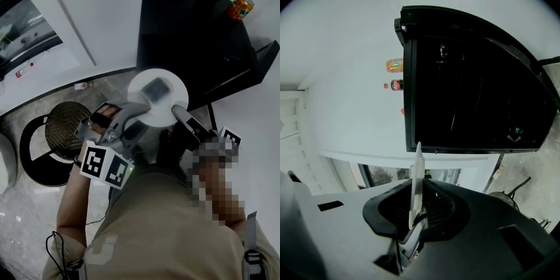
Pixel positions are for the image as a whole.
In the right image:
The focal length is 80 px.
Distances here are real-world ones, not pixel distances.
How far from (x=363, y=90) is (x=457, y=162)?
0.934 m

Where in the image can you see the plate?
(416, 184)

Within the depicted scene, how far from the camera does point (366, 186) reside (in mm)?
1190

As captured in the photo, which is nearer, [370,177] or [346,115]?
[346,115]

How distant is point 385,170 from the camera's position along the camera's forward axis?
3.809ft

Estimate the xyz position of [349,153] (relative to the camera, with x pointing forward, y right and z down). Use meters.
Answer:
(0.712, -0.743, 0.143)

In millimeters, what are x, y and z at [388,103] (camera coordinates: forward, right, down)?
(463, -192, -227)

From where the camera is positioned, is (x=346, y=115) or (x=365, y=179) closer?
(x=346, y=115)

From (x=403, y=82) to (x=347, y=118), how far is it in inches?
25.18

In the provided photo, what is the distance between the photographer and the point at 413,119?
0.234m

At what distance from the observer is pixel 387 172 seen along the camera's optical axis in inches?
45.90

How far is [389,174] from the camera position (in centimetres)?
118.1

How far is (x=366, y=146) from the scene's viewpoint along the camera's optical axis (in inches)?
25.62

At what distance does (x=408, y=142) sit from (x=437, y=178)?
1.219 metres

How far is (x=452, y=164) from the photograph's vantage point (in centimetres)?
72.5

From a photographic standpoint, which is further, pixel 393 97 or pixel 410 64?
pixel 393 97

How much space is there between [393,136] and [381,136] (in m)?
0.102

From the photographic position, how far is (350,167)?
1.035 metres
